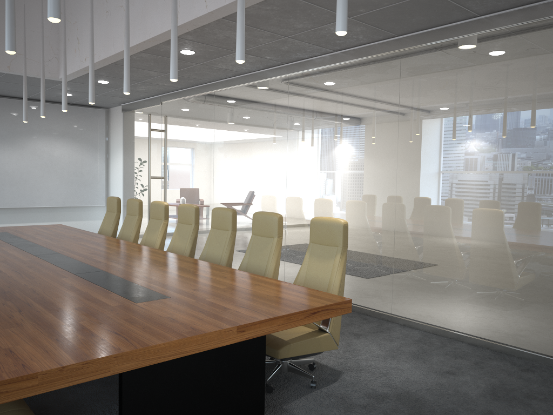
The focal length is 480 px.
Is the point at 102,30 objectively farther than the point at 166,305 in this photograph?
Yes

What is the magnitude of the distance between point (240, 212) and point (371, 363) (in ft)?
13.9

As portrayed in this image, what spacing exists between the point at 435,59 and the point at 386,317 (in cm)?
316

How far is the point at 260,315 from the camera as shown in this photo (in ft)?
9.90

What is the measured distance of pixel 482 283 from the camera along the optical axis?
5120 mm

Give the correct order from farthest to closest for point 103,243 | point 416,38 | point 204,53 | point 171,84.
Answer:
point 171,84, point 204,53, point 103,243, point 416,38

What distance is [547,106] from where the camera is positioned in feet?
15.1

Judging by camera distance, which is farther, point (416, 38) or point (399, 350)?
point (416, 38)

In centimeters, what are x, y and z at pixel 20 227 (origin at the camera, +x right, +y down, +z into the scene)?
(-409, 32, 764)

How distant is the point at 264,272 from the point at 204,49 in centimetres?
338

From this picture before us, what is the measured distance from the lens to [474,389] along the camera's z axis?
409 centimetres

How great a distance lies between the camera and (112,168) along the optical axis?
12397mm

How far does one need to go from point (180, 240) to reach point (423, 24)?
3.90 metres

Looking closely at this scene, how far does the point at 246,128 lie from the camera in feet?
26.6

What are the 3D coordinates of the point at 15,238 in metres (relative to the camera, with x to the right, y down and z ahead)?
(-3.49, 0.41, 6.41)

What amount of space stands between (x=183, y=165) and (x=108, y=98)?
9.18ft

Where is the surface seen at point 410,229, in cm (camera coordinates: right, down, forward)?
(161, 26, 577)

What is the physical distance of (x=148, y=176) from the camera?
34.2ft

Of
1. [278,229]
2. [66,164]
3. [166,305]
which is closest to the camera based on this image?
[166,305]

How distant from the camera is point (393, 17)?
510 centimetres

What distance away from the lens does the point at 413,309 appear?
5.76m

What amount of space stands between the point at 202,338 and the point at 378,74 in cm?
452

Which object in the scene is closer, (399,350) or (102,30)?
(399,350)
